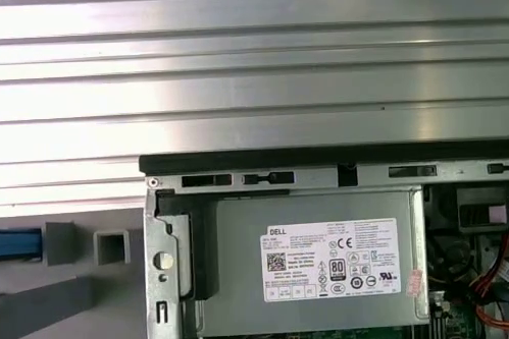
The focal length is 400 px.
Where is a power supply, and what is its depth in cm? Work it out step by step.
Pixel: (316, 260)
Edge pixels: (218, 266), (422, 255)
Apparent size = sqrt((422 - 218)**2 + (266 - 255)**2) = 204 px
Actual size ~ 11.5 cm
Depth = focal length * actual size / apparent size = 400 * 11.5 / 204 = 22.5 cm
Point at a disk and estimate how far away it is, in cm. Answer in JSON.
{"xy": [4, 245], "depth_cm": 29.6}
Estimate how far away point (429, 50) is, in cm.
39.3
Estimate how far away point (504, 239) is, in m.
0.329
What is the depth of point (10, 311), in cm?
25.4
